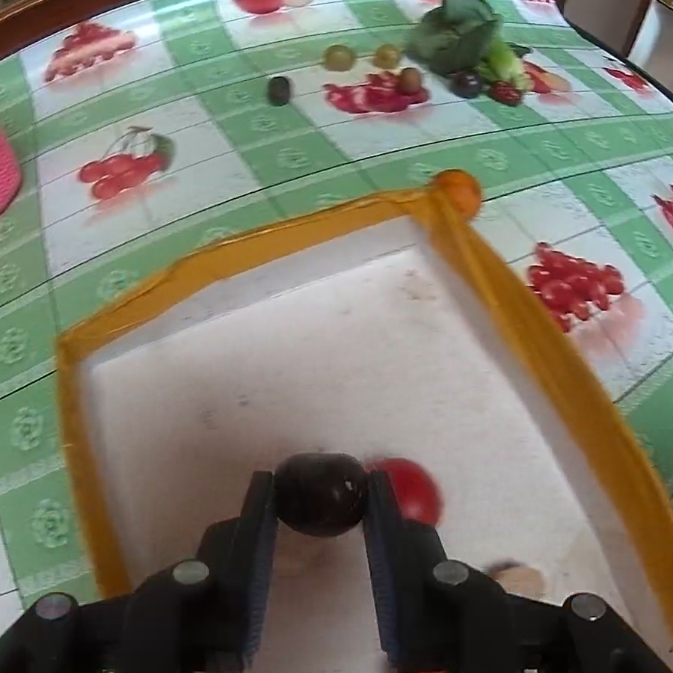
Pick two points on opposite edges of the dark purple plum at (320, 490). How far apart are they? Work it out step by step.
Real size ≈ 2.3 cm
Edge pixels: (320, 452), (320, 538)
Apparent size = 538 - 452 = 86 px
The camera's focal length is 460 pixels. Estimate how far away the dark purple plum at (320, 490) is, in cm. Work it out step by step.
Depth = focal length * real size / apparent size = 460 * 2.3 / 86 = 12.3 cm
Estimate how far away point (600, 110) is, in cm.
33.7
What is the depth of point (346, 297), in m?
0.220
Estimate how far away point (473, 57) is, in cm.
29.8
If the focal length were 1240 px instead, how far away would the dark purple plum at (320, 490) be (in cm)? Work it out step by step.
Depth = focal length * real size / apparent size = 1240 * 2.3 / 86 = 33.2 cm
